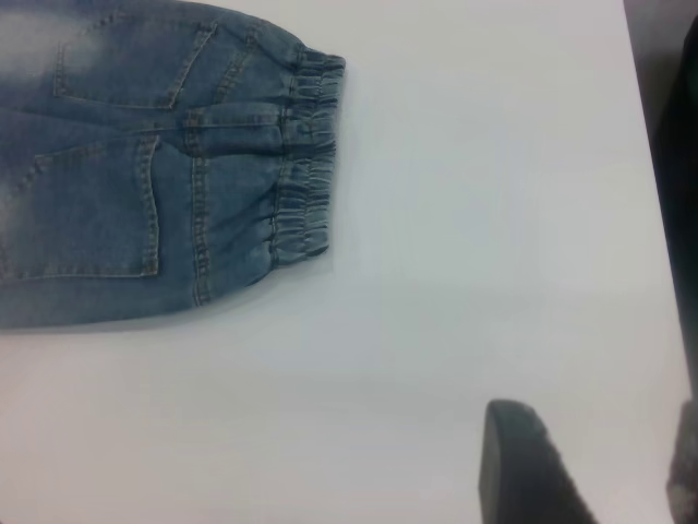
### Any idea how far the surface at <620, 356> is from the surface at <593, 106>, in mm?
223 mm

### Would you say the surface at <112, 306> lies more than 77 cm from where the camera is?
No

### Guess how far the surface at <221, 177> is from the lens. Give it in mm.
488 mm

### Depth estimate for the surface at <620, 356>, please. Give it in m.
0.444 m

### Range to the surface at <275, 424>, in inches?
16.9 in

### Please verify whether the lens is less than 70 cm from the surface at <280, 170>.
Yes

